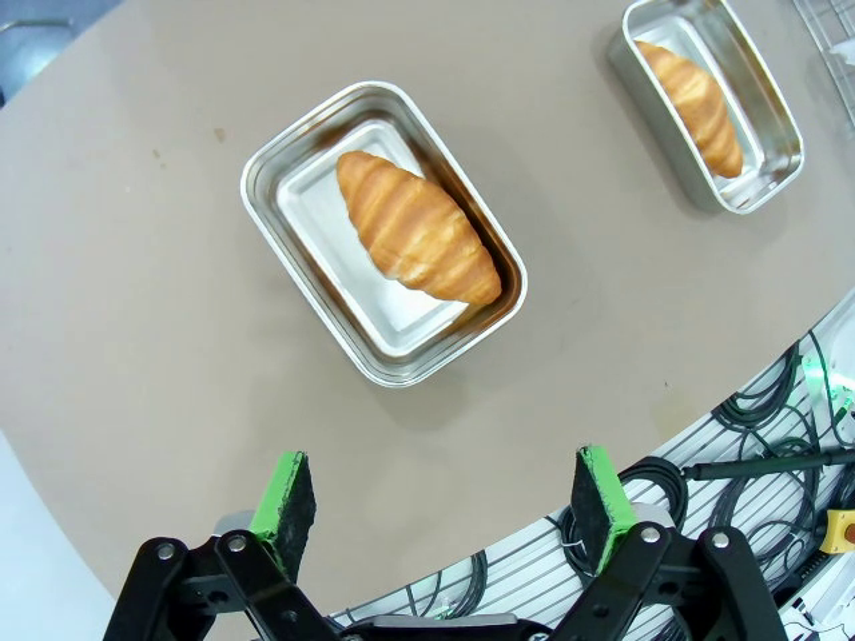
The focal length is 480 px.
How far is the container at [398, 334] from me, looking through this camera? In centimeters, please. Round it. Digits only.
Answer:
37
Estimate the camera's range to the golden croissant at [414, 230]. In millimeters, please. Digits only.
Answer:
310
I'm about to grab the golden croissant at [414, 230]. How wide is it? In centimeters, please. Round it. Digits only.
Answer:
7
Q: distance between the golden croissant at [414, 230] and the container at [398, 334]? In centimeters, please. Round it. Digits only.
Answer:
9
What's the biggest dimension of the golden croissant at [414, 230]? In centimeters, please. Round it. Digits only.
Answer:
12
